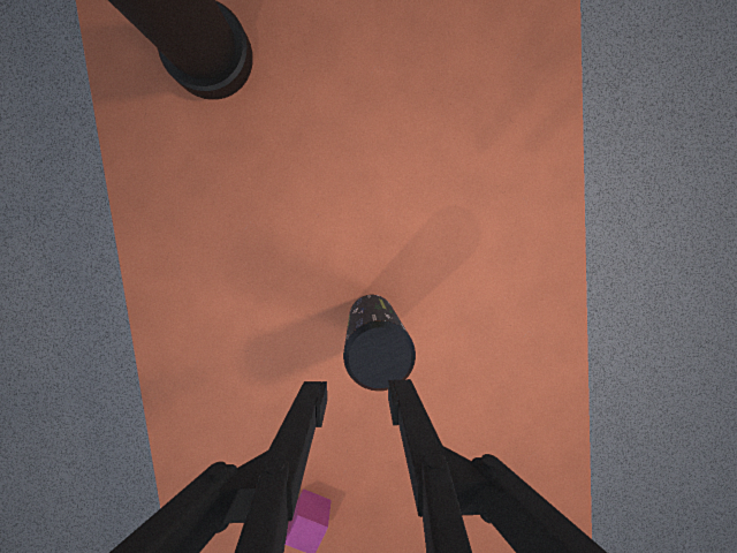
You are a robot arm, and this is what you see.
Straight-line distance, the cube at (x=309, y=522) to the can at (x=377, y=345) in cm? Format: JSON Answer: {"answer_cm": 26.2}
From the camera, how far is the can at (x=377, y=345) in cm? Format: JSON Answer: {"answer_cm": 20.2}
Would the spot at pixel (x=639, y=262) be farther from the viewpoint than the spot at pixel (x=252, y=249)? Format: JSON Answer: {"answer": true}
Estimate how far from the lens the spot at pixel (x=123, y=262) is. Measure in cm. Format: JSON Answer: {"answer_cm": 32.1}
Please report the distance between the lens and the cube at (x=309, y=522). Measure in cm. Format: JSON Answer: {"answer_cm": 31.5}
Of the spot at pixel (x=468, y=453) and the spot at pixel (x=592, y=250), which one is farther from the camera? Format: JSON Answer: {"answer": "spot at pixel (x=592, y=250)"}
How much distance separates the camera from the spot at pixel (x=392, y=537) in cm? Format: JSON Answer: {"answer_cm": 36.2}
